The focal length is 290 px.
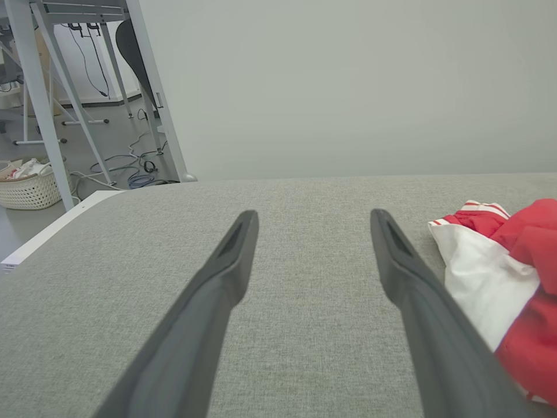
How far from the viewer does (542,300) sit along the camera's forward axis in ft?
0.538

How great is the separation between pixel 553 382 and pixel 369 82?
0.548 meters

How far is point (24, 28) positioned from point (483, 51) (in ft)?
3.825

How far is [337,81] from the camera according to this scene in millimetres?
565

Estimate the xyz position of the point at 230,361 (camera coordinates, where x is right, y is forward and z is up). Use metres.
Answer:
(-0.035, 0.211, -0.111)

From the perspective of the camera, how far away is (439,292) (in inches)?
2.67

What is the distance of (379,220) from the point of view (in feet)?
0.315

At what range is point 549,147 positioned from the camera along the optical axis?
1.800ft

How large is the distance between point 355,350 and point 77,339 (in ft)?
0.738

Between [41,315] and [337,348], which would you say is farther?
[41,315]

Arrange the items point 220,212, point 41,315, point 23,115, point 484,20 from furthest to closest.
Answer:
point 23,115
point 484,20
point 220,212
point 41,315

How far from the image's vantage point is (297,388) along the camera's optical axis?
190 millimetres

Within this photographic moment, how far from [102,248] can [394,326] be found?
327 millimetres

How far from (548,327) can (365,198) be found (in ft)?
0.790

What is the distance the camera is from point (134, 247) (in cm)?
34.0

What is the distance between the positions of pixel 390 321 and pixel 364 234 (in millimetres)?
107

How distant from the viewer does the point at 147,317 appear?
0.253m

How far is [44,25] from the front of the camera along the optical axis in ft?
3.359

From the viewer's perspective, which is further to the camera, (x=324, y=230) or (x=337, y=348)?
(x=324, y=230)

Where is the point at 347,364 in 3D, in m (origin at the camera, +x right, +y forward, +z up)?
(0.049, 0.198, -0.109)

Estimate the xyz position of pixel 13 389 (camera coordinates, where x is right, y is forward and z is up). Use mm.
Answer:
(-195, 214, -133)

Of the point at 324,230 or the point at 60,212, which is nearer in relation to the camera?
the point at 324,230

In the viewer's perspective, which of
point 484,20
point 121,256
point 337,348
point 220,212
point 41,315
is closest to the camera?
point 337,348
